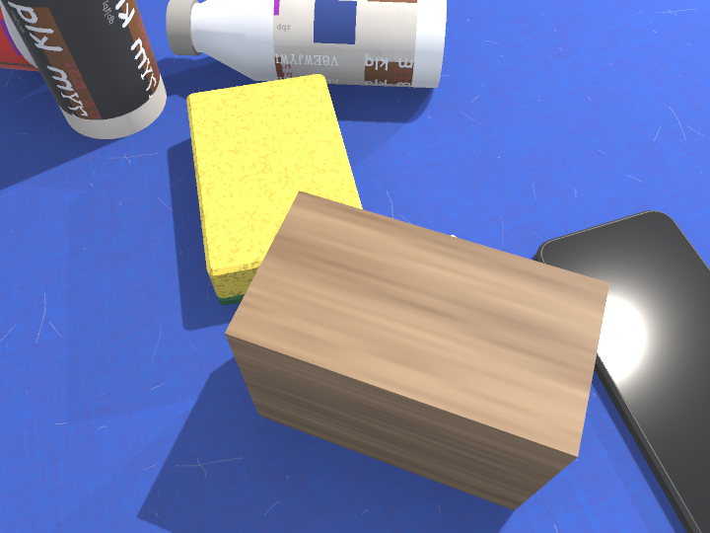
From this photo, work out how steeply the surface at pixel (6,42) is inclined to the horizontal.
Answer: ~90 deg.
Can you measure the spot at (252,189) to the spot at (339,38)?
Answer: ~10 centimeters.
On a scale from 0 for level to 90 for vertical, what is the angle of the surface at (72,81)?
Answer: ~90 deg.
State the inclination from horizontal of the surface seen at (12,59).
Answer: ~70 deg.
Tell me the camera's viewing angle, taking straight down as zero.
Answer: ~31 deg.
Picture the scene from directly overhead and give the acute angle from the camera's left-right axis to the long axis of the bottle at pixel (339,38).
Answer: ~3 deg.
